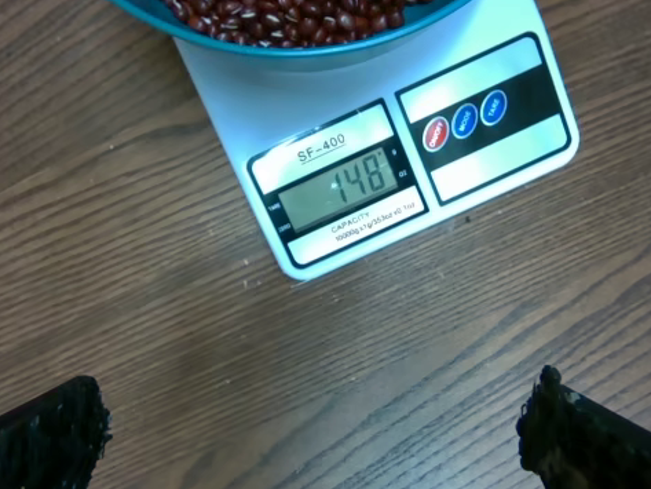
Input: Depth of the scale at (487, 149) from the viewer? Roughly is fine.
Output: That's 8 in.
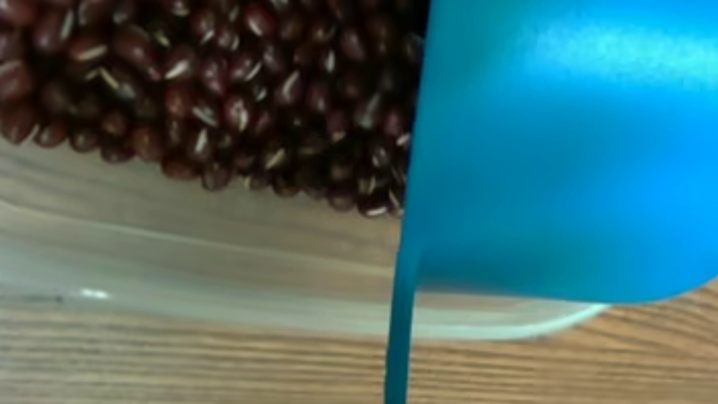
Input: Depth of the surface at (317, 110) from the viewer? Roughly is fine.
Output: That's 5 in.
